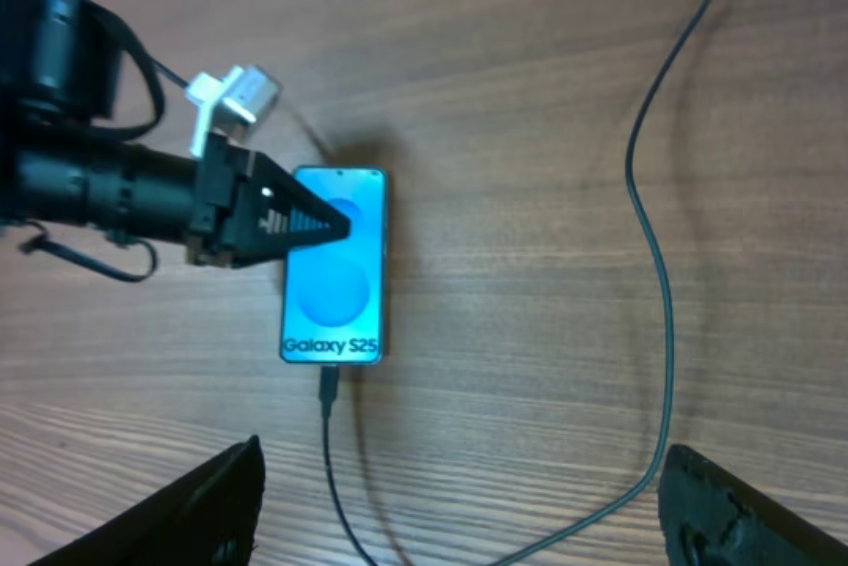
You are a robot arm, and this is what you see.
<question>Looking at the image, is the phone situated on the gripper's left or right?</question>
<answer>left</answer>
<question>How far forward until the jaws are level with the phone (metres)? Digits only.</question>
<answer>0.253</answer>
